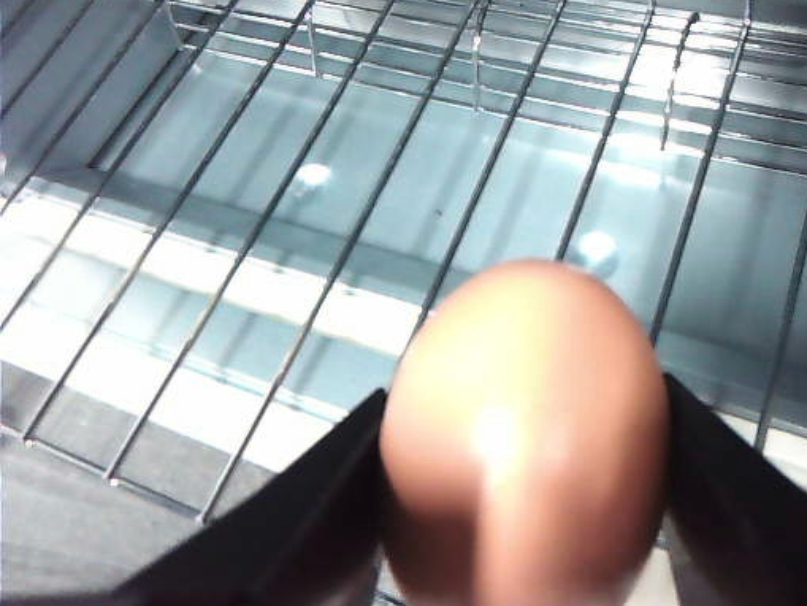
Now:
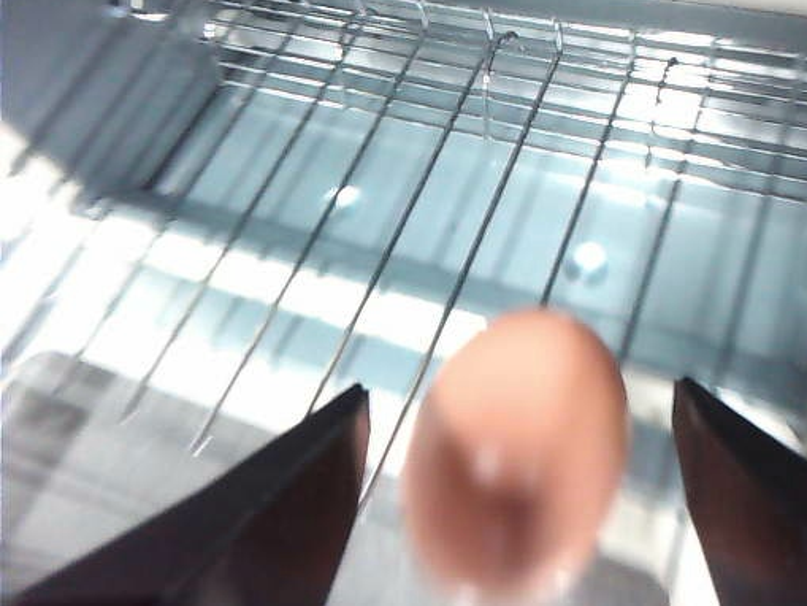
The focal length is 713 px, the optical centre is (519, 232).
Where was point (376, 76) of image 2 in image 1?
[352, 38]
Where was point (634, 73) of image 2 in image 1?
[650, 33]
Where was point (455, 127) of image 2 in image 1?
[440, 96]
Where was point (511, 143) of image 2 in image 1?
[504, 114]
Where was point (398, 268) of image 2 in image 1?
[373, 259]
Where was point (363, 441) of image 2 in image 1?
moved
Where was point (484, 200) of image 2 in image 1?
[474, 181]
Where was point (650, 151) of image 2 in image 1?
[668, 123]
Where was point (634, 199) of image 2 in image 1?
[649, 180]
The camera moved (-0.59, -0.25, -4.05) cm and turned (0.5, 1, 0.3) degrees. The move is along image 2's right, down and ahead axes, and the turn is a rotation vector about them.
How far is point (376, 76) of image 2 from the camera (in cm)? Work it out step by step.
In image 1: (352, 38)
Lens distortion: small
Corrected for the turn = (352, 38) rotated by (-0.5, -1, -0.3) degrees = (338, 45)
Shift in x = 338 - 376 = -38 px
Pixels from centre = 338 - 519 = -181 px
Depth = (focal length · move right - pixels from centre · move ahead) / shift = (713 · (-0.59) - (-181) · (-4.05)) / (-38) = (-420.67 - 733.05) / (-38) = -1153.72 / (-38) = 30.4 cm
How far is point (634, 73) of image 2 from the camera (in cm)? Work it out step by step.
In image 1: (650, 33)
Lens distortion: small
Corrected for the turn = (650, 33) rotated by (-0.5, -1, -0.3) degrees = (636, 40)
Shift in y = 40 - 73 = -33 px
Pixels from centre = 40 - 232 = -192 px
Depth = (focal length · move down - pixels from centre · move ahead) / shift = (713 · (-0.25) - (-192) · (-4.05)) / (-33) = (-178.25 - 777.6) / (-33) = -955.85 / (-33) = 29.0 cm
